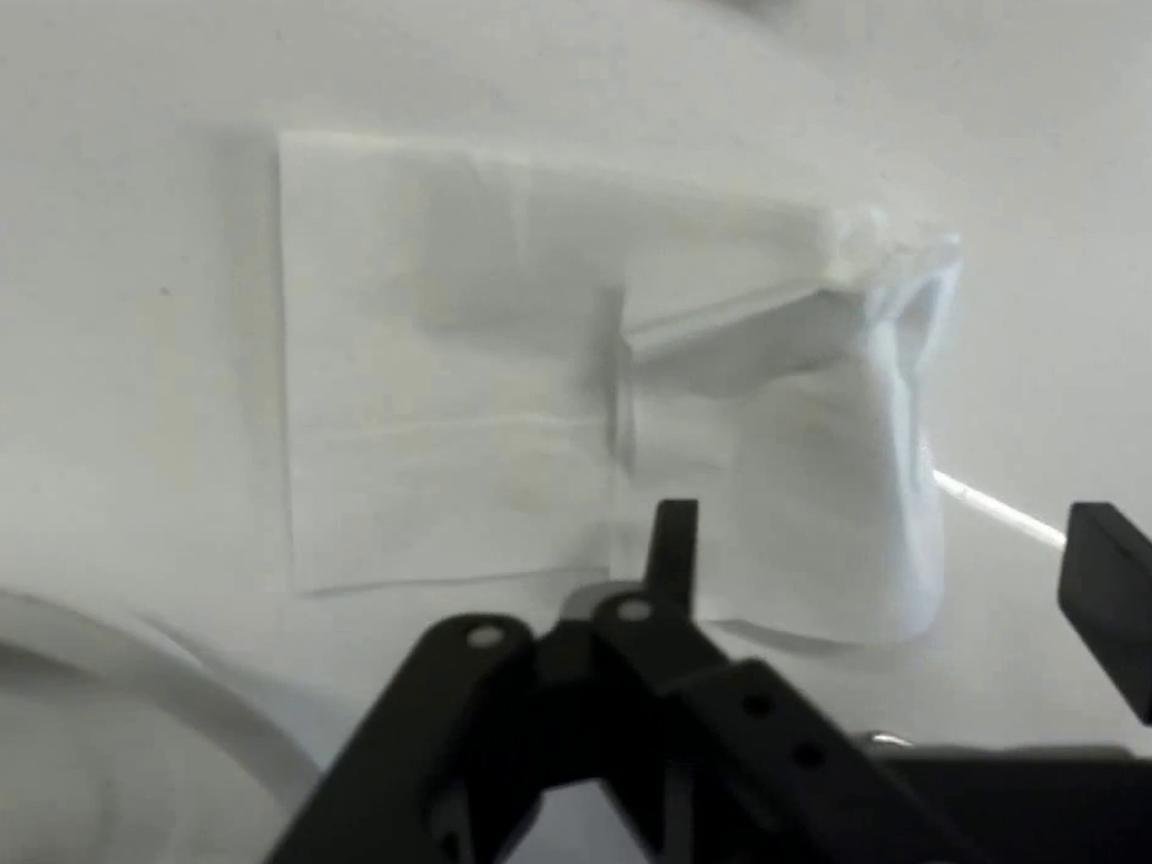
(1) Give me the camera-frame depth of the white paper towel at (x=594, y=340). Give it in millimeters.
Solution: ~172 mm
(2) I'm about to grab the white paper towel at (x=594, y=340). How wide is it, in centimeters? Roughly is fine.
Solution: ~8 cm
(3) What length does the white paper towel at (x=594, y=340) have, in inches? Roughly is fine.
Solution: ~5 in
